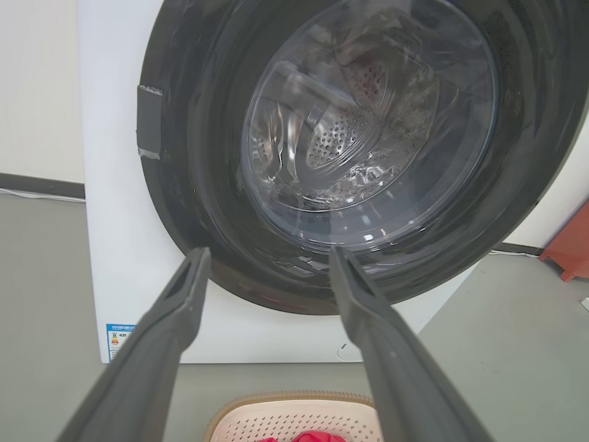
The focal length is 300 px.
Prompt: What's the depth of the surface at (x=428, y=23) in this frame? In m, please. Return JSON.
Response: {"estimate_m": 0.277}

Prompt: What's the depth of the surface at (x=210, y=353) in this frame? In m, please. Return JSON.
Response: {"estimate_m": 0.514}

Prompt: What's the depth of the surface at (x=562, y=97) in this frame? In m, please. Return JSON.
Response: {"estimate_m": 0.312}

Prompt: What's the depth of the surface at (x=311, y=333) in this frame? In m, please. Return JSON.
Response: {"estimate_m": 0.543}

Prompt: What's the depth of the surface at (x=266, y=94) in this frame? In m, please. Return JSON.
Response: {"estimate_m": 0.290}

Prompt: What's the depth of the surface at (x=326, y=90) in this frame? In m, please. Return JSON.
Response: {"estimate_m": 0.317}

